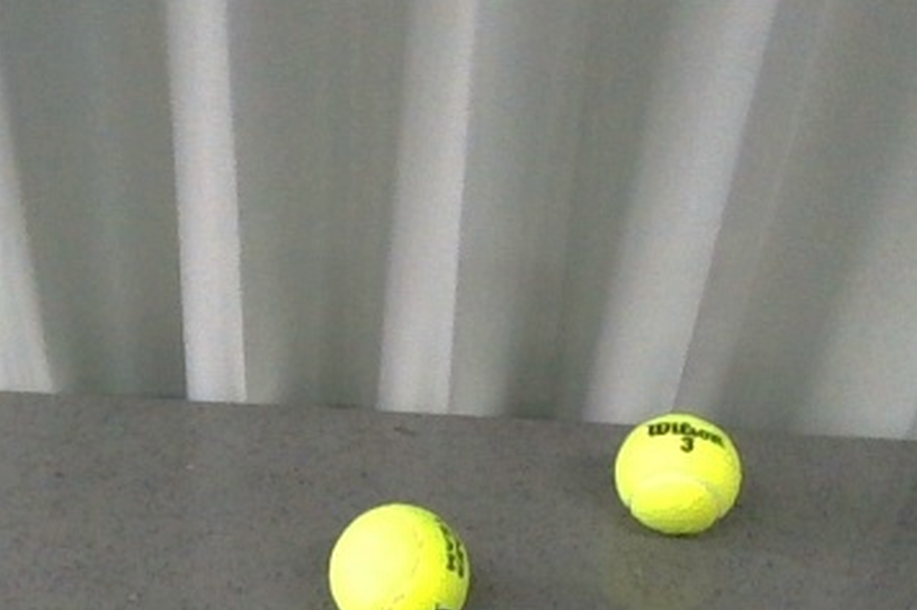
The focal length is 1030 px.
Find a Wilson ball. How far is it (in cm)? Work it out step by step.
Position in the image: (678, 469)
Endpoints: (616, 474), (740, 474)
Size in pixels = 740 - 616 = 124 px
Actual size ≈ 6.7 cm
Depth = focal length * actual size / size in pixels = 1030 * 6.7 / 124 = 55.7 cm
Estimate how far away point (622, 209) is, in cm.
64.3
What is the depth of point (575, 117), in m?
0.612
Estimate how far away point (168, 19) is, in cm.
57.4
